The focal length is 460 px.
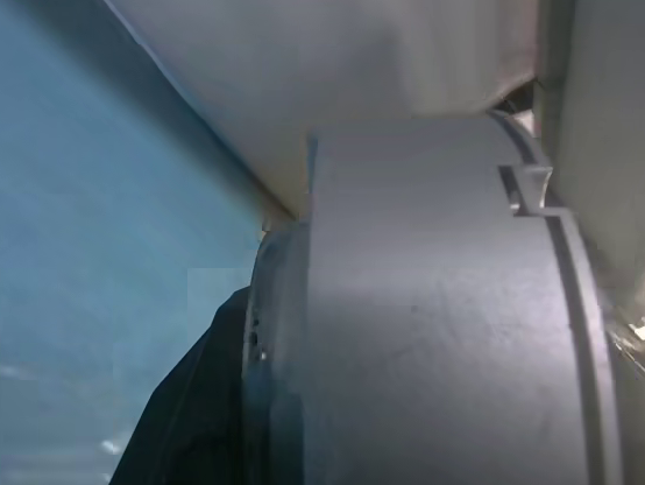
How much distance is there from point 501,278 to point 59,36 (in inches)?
14.57

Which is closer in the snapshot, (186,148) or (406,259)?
(406,259)

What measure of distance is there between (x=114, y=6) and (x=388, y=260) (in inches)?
19.27

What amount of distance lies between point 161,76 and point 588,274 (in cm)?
52.8

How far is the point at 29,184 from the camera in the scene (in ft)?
0.72

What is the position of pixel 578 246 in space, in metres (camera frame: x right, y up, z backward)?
(0.035, -0.001, -0.062)

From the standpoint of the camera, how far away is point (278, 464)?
0.204 ft

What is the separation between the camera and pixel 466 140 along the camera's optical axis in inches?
2.80

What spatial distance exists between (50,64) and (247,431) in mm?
316

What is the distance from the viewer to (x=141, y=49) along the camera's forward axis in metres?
0.48

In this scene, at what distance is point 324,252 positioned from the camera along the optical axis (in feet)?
0.20

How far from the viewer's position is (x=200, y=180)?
45.4 cm

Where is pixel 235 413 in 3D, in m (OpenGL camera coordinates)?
(-0.012, -0.024, -0.065)

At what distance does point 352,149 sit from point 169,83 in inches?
20.10

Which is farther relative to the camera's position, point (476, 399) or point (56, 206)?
point (56, 206)

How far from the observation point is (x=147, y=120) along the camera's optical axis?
40.3cm

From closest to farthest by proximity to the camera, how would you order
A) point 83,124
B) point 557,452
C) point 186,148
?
point 557,452, point 83,124, point 186,148

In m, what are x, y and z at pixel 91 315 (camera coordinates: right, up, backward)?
(-0.107, -0.034, -0.213)

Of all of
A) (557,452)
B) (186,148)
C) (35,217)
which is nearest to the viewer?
(557,452)

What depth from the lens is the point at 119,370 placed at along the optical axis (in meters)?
0.21

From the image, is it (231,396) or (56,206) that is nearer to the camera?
(231,396)

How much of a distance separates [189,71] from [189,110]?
0.140 feet

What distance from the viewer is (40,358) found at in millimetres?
175
